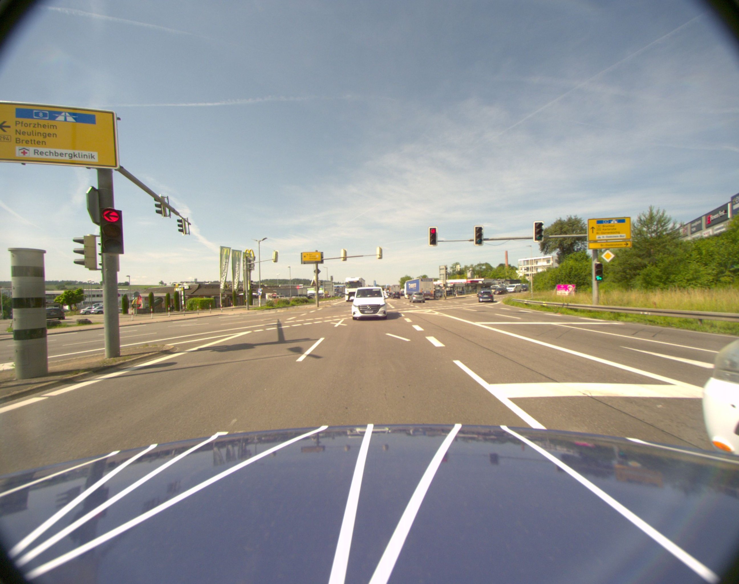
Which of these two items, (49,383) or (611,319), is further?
(611,319)

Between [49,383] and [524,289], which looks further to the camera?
[524,289]

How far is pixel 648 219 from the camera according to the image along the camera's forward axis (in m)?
25.8

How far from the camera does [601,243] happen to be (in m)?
16.1

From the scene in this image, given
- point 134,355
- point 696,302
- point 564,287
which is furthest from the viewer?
point 564,287

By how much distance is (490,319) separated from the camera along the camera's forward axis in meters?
15.2

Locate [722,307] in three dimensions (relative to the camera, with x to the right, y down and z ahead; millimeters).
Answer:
(17012, 628, 12564)

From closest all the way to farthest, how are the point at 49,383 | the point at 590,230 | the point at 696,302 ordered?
the point at 49,383 < the point at 696,302 < the point at 590,230

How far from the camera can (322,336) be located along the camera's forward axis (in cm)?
1018

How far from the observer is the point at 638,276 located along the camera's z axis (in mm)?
25712

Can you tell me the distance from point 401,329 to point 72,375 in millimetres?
9578

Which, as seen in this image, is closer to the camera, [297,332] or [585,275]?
[297,332]

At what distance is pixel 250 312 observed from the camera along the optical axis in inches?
1109

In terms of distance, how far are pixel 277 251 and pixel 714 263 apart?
41.0m

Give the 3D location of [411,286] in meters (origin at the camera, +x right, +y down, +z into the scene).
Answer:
(8.43, -1.84, 54.45)

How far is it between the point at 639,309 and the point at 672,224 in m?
18.1

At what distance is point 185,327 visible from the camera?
16.2 metres

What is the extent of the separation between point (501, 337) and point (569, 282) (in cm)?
3283

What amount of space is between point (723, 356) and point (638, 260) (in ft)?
86.2

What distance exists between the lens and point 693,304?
512 inches

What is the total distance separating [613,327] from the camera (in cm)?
1183

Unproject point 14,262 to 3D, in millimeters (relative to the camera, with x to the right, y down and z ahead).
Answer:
(-6658, -600, 4841)

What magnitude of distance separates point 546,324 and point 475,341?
7.30 metres
